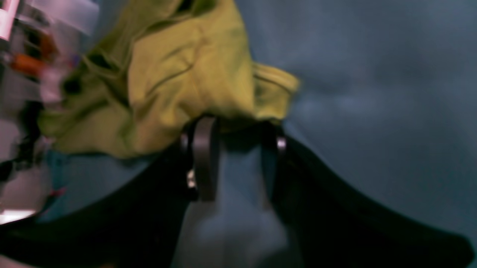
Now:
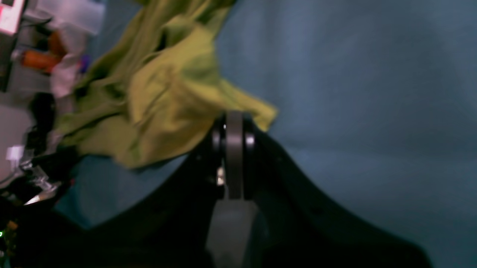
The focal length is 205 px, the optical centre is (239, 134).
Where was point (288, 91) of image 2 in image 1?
[325, 20]
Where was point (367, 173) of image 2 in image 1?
[464, 98]
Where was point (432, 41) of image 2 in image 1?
out of view
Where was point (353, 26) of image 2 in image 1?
out of view
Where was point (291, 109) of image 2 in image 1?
[331, 42]
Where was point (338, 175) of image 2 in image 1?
[413, 111]
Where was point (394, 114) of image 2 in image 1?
out of view
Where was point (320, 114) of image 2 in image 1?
[377, 36]
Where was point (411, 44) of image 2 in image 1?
out of view
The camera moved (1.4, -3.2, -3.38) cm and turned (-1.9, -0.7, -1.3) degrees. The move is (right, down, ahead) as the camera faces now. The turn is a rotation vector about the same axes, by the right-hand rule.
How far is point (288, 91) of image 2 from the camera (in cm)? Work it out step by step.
Same point in image 1: (325, 20)
Lens distortion: small
Corrected for the turn = (325, 20) rotated by (1.9, 0.7, 1.3) degrees = (332, 12)
Shift in y = 12 − 91 = -79 px
Pixels from centre = 12 − 134 = -122 px
Depth = (focal length × move down − pixels from centre × move ahead) ÷ shift = (205 × (-3.2) − (-122) × (-3.38)) ÷ (-79) = (-656 − 412.36) ÷ (-79) = -1068.36 ÷ (-79) = 13.5 cm
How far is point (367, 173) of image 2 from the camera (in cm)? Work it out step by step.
Same point in image 1: (464, 98)
Lens distortion: too large to triangulate
Depth by eye ≈ 10.0 cm
